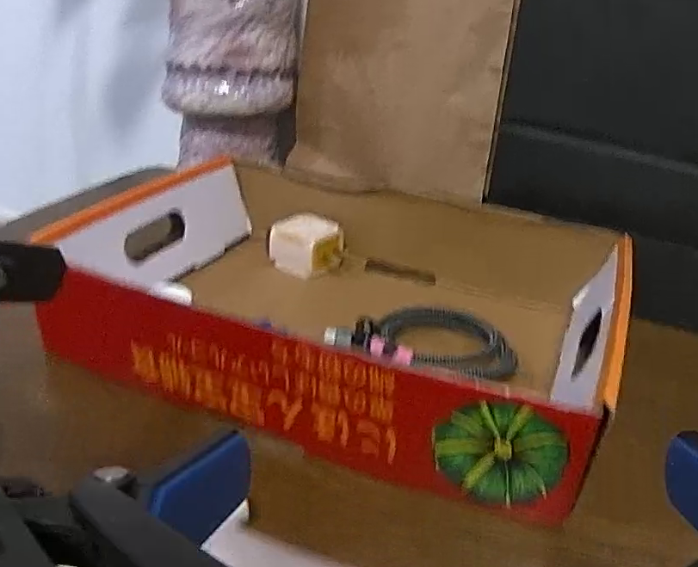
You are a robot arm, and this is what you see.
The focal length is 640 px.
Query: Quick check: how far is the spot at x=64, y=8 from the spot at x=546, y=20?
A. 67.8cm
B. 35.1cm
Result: A
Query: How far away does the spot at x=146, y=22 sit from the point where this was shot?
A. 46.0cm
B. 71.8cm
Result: B
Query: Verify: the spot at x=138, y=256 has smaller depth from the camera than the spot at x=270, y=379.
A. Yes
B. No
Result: B
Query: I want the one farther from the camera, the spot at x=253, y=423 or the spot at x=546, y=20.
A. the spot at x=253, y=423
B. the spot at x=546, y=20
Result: B
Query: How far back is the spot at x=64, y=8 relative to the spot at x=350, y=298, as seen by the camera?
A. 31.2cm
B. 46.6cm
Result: A
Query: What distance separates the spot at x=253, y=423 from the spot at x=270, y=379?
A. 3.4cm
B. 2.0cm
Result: A
